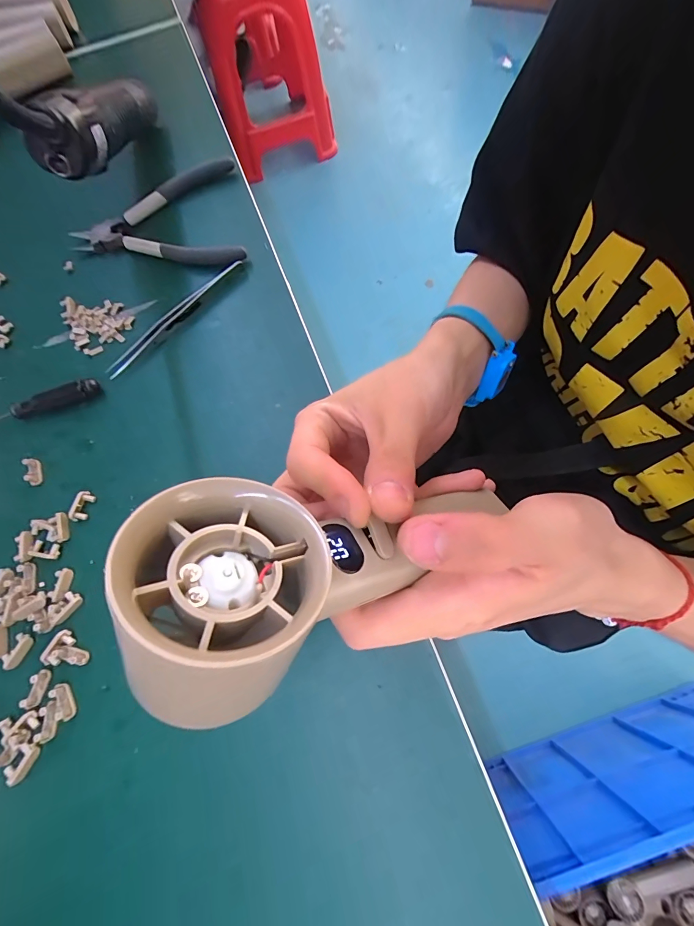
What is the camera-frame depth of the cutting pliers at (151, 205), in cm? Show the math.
Edges: (71, 237), (235, 164)
Actual size across the line of sight ≈ 15.5 cm
Size in the image = √((235 - 71)² + (237 - 164)²) = 180 px
Focal length ≈ 370 px
Distance = focal length × actual size / size in the image = 370 × 15.5 / 180 = 31.9 cm
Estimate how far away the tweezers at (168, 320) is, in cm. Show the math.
Edges: (107, 374), (241, 260)
Actual size across the line of sight ≈ 13.3 cm
Size in the image = √((241 - 107)² + (374 - 260)²) = 176 px
Distance = focal length × actual size / size in the image = 370 × 13.3 / 176 = 28.0 cm
